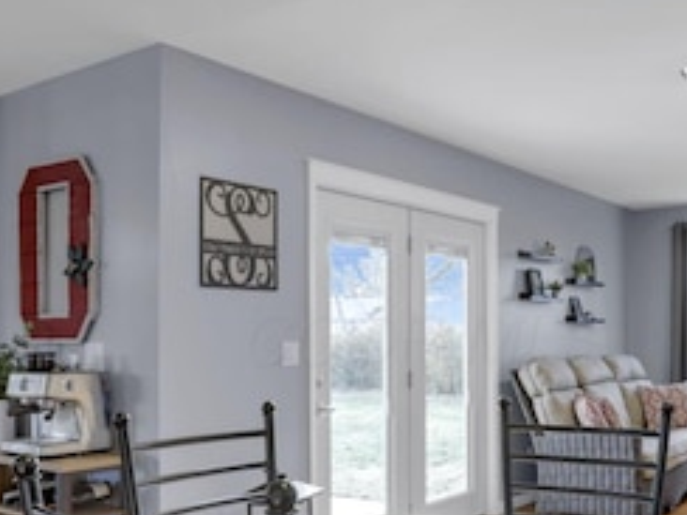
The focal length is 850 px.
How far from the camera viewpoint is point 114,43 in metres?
3.60

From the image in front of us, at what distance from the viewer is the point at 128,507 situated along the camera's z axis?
6.45 ft

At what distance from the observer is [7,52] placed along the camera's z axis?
378 cm

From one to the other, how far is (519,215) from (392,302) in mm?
1646

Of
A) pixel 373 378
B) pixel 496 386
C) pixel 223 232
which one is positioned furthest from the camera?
pixel 496 386

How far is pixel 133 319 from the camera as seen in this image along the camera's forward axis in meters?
3.54

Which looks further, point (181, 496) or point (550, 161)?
point (550, 161)

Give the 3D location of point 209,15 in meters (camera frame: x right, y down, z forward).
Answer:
(-0.47, -0.87, 3.27)

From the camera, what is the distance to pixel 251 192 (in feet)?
12.5

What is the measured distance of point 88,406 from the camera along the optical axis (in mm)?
3468

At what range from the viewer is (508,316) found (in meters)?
5.66

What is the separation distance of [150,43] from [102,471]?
1.69 metres

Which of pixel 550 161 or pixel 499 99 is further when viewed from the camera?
pixel 550 161

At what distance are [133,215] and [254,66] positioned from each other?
2.70ft

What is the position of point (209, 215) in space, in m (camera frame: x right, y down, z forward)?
(-0.54, -0.16, 3.62)

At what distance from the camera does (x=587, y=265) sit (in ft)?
21.8

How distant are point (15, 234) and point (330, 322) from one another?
1.51m

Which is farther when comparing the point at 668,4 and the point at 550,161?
the point at 550,161

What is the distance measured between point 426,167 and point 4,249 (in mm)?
2232

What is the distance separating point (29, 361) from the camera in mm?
3854

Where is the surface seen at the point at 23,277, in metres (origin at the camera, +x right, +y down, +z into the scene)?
(-1.44, 0.11, 4.06)

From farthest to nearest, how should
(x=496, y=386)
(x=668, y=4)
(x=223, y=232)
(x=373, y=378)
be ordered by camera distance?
(x=496, y=386) > (x=373, y=378) > (x=223, y=232) > (x=668, y=4)

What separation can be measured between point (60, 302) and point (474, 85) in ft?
6.89
